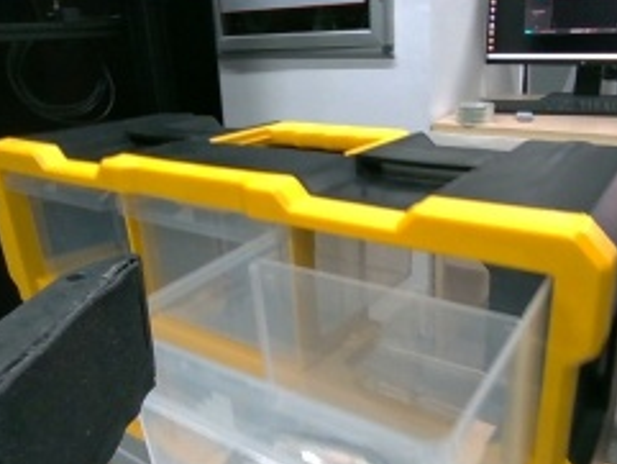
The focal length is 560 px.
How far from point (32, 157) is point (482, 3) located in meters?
1.541

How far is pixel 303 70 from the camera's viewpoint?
1589 mm

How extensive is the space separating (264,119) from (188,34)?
0.317 m

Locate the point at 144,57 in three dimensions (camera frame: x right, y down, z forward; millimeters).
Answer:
(-440, -473, 1564)

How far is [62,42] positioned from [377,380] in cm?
154.3

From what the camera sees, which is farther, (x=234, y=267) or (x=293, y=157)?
(x=293, y=157)

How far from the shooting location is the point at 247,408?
0.571 feet

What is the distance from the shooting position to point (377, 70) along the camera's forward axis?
1.459m

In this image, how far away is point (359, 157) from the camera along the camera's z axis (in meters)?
0.287

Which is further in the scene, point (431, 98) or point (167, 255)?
point (431, 98)

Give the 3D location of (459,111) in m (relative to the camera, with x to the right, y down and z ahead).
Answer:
(0.385, -0.305, 1.386)

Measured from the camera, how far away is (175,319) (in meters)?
0.205

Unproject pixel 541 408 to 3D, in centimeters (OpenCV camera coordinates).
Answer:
(8.5, 6.5, 19.5)

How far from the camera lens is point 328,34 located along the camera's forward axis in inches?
59.58

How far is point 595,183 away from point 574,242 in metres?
0.063

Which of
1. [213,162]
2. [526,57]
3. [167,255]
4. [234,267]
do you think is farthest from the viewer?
[526,57]

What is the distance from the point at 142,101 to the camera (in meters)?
1.624

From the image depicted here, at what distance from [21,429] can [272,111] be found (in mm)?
1667

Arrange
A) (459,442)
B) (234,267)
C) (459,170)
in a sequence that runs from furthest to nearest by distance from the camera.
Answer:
(459,170), (234,267), (459,442)

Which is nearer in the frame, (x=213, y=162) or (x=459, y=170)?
(x=459, y=170)

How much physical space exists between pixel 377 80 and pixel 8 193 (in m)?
1.199

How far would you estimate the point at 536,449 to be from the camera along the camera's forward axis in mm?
202

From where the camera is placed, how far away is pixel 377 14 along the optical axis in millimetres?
1415
